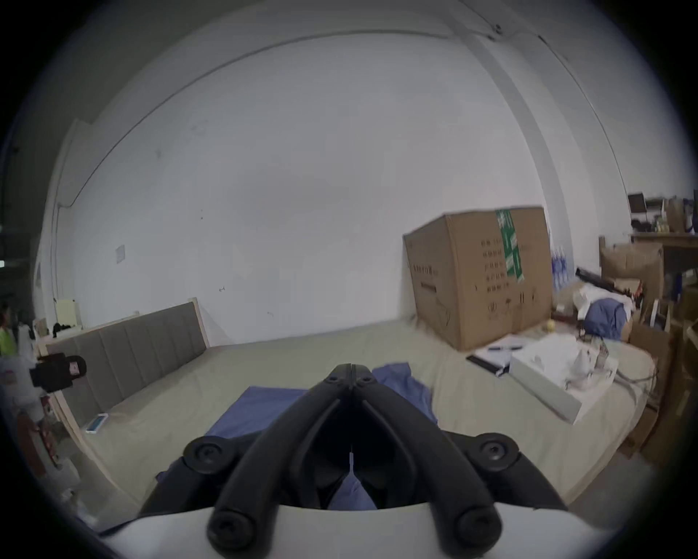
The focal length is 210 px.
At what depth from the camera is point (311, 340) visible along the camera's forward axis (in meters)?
1.131

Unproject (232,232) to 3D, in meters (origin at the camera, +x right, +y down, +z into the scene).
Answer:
(-0.790, -0.325, 1.238)

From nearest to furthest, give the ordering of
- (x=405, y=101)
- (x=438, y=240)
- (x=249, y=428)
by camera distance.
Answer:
(x=249, y=428)
(x=438, y=240)
(x=405, y=101)

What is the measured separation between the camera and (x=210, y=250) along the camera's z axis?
1251 mm

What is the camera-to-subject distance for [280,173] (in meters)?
1.200

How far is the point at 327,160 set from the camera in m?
1.188

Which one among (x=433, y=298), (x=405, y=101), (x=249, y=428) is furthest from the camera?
(x=405, y=101)

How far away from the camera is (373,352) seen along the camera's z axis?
2.750ft

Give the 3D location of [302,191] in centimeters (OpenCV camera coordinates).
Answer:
(-29.2, -55.9, 120.9)

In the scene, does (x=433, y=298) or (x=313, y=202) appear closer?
(x=433, y=298)

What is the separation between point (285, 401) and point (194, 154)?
189.2 centimetres

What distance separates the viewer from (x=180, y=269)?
1.267 m

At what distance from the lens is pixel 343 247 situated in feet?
4.061

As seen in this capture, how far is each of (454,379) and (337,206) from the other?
1.093m

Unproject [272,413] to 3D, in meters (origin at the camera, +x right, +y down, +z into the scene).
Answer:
(-0.221, 0.390, 0.497)

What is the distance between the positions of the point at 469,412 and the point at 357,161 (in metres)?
1.368

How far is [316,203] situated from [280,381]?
1.005 meters

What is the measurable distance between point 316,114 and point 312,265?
1087 mm

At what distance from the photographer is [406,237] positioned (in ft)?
3.856

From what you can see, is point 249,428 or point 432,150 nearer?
point 249,428

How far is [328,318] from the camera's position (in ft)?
4.186

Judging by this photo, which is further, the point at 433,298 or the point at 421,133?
the point at 421,133

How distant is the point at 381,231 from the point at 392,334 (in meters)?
0.611
